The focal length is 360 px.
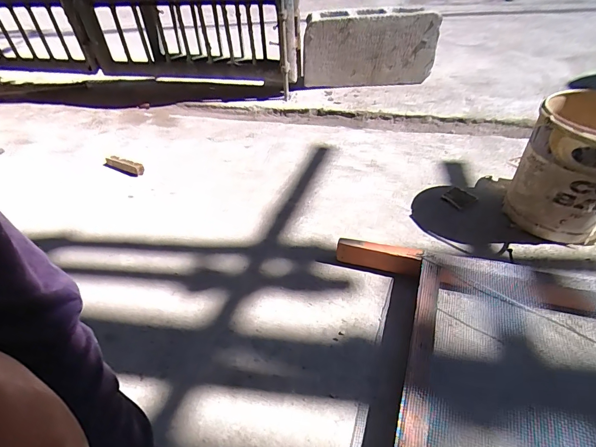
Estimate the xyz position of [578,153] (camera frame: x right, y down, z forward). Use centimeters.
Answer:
(41.3, -10.1, 55.4)

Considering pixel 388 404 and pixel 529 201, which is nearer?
pixel 388 404

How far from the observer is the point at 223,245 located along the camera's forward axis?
0.698m

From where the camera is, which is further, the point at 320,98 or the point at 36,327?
the point at 320,98

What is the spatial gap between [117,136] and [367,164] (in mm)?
724

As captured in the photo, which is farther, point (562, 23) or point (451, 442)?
point (562, 23)

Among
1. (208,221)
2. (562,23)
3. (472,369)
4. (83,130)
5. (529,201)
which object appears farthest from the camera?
(562,23)

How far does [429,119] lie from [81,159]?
96.6cm

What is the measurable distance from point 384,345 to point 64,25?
55.40 inches

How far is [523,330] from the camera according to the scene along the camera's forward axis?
1.662ft

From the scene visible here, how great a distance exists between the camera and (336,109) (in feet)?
3.680

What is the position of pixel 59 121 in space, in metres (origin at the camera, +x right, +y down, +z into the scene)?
(-0.768, -0.324, 1.165)

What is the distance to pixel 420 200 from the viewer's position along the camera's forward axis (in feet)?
2.544

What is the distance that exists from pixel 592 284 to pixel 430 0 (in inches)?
71.73

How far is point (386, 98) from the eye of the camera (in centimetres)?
115.1

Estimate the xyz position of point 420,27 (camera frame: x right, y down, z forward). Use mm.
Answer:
(356, -567, 1096)

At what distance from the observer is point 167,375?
503 millimetres

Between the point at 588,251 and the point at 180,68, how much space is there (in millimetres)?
1186

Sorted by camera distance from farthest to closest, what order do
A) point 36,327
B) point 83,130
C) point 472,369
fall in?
point 83,130 → point 472,369 → point 36,327

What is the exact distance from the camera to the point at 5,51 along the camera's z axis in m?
1.343

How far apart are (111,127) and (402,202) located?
0.882 m

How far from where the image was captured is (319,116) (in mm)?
1127

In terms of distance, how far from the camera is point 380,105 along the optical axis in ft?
3.650
